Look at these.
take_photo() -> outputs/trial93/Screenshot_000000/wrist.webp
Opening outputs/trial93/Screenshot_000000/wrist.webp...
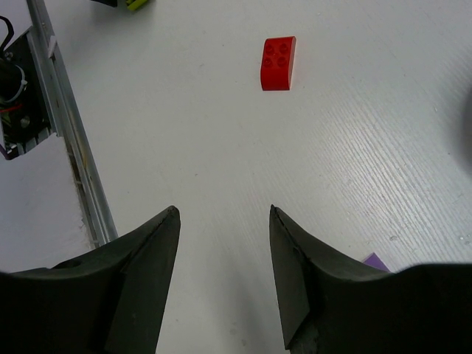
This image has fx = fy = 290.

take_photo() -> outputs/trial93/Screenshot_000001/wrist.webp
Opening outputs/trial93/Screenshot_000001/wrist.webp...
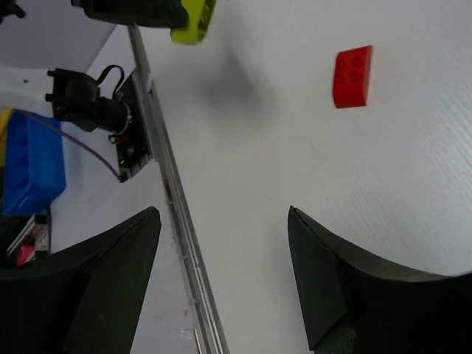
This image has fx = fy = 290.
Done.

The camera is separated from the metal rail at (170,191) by 48.3 cm.
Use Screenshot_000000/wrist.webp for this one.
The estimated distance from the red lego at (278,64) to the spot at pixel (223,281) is 24.6 cm.
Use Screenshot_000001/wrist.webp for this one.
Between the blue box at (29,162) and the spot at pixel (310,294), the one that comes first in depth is the spot at pixel (310,294).
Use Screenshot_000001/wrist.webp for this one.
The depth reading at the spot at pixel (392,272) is 7.0 cm.
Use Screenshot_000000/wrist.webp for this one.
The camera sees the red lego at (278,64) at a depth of 31.6 cm.
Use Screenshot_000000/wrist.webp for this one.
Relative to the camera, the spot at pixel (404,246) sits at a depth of 26.0 cm.
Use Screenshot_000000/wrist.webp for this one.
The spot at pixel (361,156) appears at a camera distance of 28.7 cm.
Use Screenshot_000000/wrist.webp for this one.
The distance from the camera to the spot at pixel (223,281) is 31.5 cm.
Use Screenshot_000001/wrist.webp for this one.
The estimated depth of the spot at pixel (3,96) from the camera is 43.9 cm.
